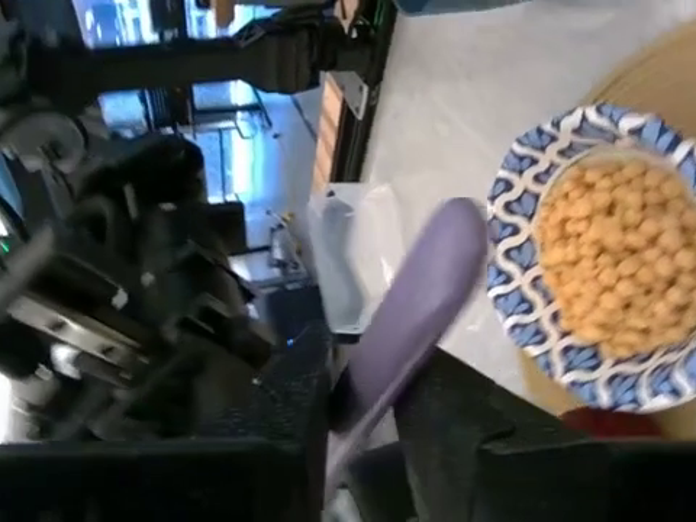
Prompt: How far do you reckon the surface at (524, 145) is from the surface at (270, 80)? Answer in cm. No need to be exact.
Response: approximately 33 centimeters

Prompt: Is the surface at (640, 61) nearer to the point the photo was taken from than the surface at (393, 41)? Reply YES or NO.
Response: YES

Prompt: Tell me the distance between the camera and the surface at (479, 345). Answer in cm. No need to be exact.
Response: approximately 50 centimeters

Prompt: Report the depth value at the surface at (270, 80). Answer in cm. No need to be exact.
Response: approximately 54 centimeters

